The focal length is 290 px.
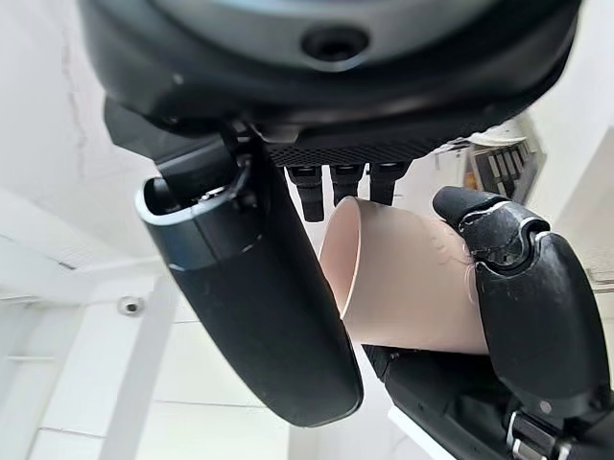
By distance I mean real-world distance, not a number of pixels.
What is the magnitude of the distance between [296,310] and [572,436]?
139mm

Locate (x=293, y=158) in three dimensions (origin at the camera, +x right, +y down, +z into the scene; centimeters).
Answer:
(-0.4, -2.2, 7.8)

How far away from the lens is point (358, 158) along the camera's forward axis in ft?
0.273

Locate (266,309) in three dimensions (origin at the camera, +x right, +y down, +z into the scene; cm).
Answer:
(-1.0, 1.7, 7.0)

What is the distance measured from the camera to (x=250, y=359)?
0.076 m

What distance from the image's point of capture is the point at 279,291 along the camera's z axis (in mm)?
68

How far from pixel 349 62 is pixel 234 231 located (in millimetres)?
37

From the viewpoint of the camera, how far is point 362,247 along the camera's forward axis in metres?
0.123

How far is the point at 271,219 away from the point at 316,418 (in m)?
0.068

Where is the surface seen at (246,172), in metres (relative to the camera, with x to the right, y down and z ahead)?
(-0.013, -0.014, 0.061)

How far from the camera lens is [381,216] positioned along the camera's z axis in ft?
0.419

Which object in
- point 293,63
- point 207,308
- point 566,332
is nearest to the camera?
point 293,63

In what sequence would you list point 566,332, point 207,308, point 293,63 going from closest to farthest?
point 293,63
point 207,308
point 566,332

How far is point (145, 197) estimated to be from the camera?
0.199 ft

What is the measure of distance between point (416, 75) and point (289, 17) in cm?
2.1

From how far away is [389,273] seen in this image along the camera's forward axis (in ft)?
0.399

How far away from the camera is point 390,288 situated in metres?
0.123

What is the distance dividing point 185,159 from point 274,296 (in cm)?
3.6

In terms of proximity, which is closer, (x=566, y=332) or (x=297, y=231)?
(x=297, y=231)

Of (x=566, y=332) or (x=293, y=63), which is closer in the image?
(x=293, y=63)

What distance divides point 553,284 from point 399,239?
0.189ft

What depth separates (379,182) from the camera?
0.126m

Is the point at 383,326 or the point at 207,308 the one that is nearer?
the point at 207,308
